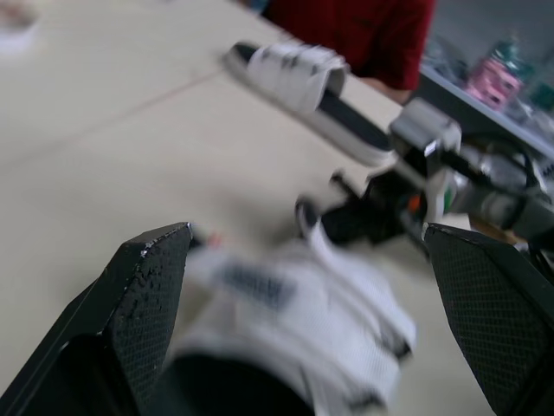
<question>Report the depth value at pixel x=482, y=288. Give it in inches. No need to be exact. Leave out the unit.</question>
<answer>3</answer>
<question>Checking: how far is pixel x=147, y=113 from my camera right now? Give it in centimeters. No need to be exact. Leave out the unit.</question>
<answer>33</answer>
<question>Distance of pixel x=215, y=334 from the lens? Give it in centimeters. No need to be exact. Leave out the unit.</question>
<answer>16</answer>
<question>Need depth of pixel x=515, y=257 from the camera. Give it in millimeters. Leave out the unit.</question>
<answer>71</answer>
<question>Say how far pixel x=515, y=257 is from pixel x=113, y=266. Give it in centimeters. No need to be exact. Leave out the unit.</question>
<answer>8</answer>
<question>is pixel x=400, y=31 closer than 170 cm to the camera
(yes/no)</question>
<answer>yes</answer>
